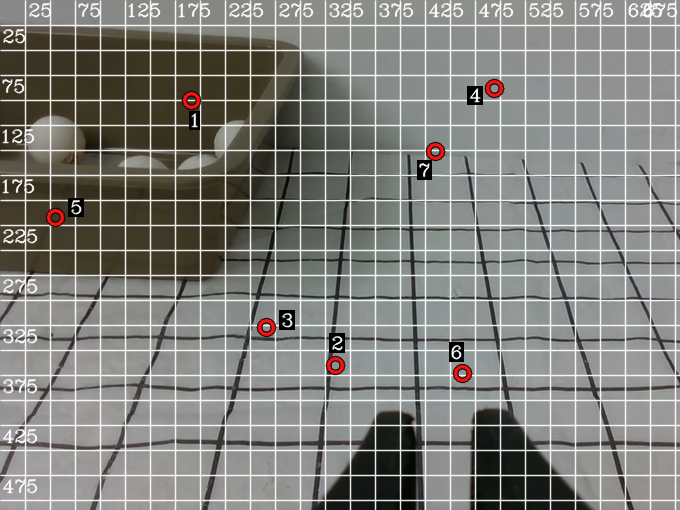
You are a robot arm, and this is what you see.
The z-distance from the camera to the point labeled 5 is 0.44 metres.
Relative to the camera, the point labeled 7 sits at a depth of 0.61 metres.
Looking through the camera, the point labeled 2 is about 0.40 metres away.
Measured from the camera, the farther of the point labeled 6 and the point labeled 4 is the point labeled 4.
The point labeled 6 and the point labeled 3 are 0.12 metres apart.
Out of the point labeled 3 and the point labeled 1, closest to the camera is the point labeled 3.
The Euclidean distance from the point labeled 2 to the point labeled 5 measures 0.19 metres.
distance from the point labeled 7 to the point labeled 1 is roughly 0.20 metres
